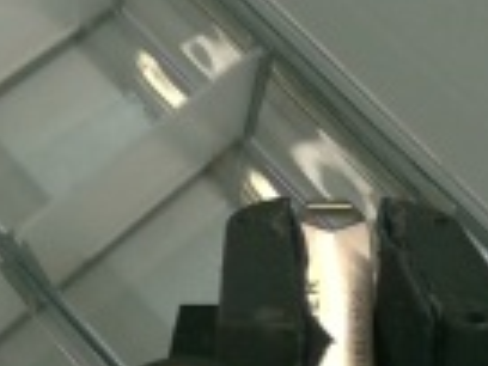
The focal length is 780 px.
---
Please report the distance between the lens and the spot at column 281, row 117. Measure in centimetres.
19.6 cm
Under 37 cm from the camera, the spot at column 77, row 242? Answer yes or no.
yes
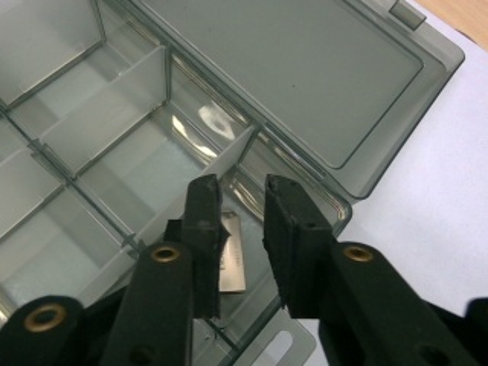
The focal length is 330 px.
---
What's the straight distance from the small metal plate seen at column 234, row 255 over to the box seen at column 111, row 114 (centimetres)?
7.9 cm
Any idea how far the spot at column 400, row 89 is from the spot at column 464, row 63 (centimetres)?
5.5 cm
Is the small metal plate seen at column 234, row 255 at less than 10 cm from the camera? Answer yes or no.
no
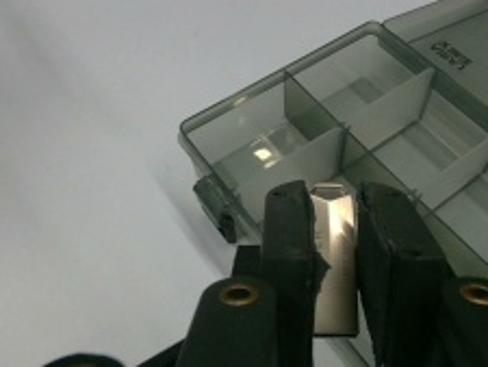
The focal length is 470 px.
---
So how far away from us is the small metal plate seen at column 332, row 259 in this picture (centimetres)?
9.3 cm
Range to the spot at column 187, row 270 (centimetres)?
23.6 cm
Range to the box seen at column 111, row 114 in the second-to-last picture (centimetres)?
13.4 cm
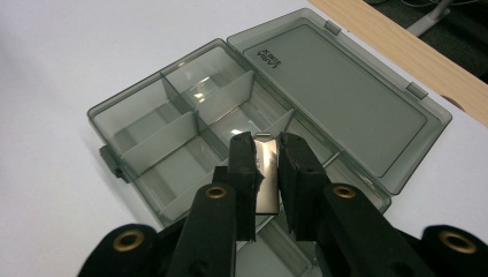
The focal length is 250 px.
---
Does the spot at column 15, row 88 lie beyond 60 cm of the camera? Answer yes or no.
no
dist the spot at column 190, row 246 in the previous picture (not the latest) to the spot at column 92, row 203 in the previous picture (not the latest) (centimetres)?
6.1 cm
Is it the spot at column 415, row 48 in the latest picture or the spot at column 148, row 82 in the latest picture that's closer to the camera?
the spot at column 148, row 82 in the latest picture
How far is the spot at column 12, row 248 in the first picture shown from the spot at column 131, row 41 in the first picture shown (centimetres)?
8.1 cm
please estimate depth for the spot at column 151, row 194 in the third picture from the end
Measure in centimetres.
15.2 cm
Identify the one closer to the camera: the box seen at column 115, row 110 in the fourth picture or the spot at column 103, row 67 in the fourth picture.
the box seen at column 115, row 110 in the fourth picture
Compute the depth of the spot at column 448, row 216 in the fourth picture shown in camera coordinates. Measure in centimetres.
21.5 cm
